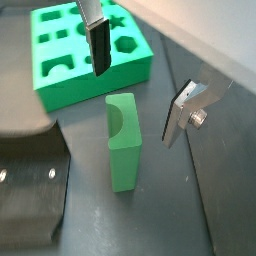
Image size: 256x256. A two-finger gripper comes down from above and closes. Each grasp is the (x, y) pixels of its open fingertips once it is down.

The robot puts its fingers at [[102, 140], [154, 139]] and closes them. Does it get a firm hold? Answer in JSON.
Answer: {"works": true}

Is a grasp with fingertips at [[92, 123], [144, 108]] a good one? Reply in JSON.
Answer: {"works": true}

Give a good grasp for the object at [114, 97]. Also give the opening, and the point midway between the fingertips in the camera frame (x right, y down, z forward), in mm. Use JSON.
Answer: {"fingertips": [[100, 147], [149, 132]], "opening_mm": 66, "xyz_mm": [1, 12, 201]}

